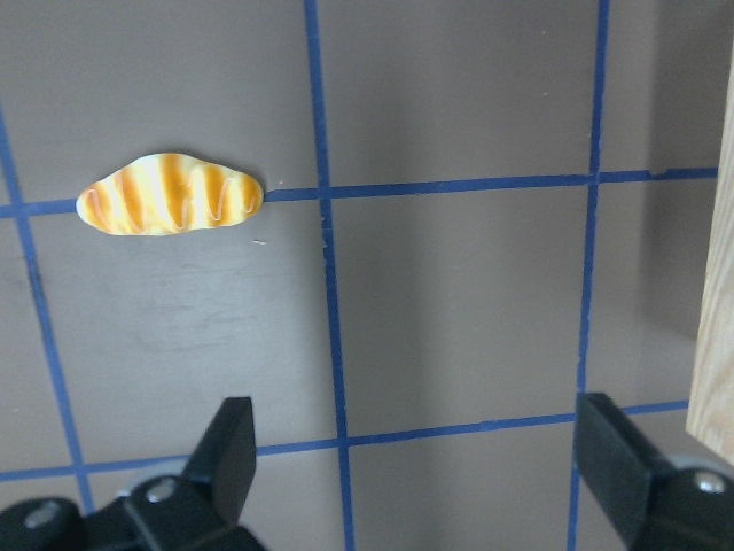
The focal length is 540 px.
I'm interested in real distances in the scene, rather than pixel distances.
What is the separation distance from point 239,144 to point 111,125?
0.098 meters

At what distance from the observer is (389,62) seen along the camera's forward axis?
1.433 ft

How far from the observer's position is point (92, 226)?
17.24 inches

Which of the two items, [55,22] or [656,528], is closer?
[656,528]

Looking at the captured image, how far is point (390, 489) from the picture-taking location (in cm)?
54.8

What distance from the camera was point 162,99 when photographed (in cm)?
41.9

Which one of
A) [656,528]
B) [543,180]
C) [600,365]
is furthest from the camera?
[600,365]

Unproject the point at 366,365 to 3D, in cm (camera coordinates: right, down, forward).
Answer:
(-0.9, 8.7, 50.7)

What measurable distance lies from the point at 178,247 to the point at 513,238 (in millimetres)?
296

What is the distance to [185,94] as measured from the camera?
42.1cm

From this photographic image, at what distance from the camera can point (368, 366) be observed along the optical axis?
50.7 cm

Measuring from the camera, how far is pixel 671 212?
509mm

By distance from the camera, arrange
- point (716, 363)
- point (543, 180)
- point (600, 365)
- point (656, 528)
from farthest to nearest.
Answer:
point (600, 365), point (543, 180), point (716, 363), point (656, 528)

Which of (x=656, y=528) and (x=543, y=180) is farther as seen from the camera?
(x=543, y=180)

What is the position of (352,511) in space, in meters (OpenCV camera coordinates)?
(-0.024, 0.243, 0.549)

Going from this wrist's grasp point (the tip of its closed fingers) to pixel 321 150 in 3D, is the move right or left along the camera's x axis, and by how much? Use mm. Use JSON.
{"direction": "left", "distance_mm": 57}

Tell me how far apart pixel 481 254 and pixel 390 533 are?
12.17 inches

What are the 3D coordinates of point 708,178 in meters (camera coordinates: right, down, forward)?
(0.314, -0.090, 0.505)

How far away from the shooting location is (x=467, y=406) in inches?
21.04

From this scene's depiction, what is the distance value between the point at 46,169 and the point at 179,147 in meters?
0.104

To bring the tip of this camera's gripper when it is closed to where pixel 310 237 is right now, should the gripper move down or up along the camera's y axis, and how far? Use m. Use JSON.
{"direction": "up", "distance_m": 0.070}

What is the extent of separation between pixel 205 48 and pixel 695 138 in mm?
436

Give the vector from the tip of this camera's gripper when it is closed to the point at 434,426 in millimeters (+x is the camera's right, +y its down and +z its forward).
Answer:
(46, 114, 376)

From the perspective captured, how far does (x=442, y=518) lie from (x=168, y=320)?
34.6 cm

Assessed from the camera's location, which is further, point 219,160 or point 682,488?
point 219,160

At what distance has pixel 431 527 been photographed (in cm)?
56.8

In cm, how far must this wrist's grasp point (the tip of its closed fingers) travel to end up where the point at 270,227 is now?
32.6
